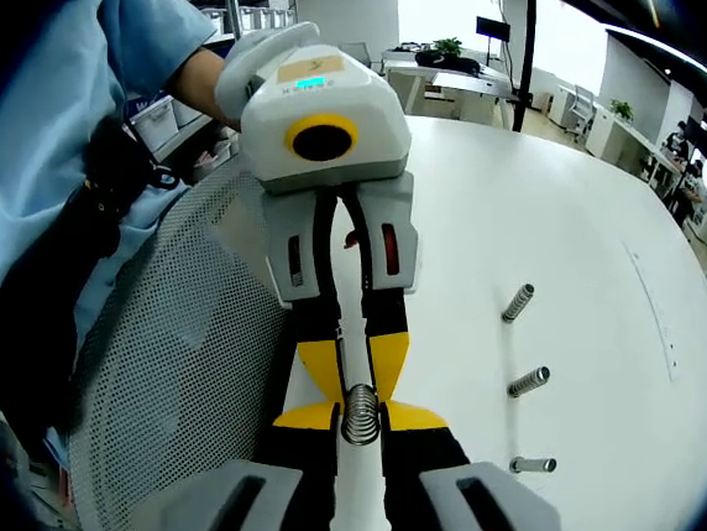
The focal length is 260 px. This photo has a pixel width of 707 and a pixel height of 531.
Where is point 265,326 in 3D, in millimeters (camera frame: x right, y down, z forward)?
(-96, 65, 267)

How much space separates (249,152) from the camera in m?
0.096

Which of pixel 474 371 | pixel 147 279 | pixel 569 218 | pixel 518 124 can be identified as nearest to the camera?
pixel 147 279

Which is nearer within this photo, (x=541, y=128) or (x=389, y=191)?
(x=389, y=191)

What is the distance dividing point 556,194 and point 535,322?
32.7cm

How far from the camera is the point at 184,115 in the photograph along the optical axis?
112.5 cm

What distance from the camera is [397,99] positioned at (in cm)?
8.4

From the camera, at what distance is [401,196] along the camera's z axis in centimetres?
13.1

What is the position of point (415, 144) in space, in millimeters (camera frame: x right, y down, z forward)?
(134, -267, 518)

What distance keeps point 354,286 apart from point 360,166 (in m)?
0.191

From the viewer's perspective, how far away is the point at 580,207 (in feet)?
1.212

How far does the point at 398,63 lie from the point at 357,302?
2.255 metres

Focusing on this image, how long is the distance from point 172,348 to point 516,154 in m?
0.714

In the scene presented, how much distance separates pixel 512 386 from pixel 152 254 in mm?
348

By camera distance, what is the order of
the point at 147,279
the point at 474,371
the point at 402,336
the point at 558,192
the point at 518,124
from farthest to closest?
the point at 518,124 → the point at 558,192 → the point at 474,371 → the point at 147,279 → the point at 402,336

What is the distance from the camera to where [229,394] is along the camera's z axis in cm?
20.4

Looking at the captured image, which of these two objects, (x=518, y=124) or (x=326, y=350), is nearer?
(x=326, y=350)

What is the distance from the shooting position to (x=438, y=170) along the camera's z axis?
0.441 meters

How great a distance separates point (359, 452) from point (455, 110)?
3247mm

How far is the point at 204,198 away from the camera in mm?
220

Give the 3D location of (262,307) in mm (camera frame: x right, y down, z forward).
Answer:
(-99, 45, 270)

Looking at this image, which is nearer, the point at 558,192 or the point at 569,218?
the point at 569,218

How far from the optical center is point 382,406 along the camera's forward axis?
0.348ft
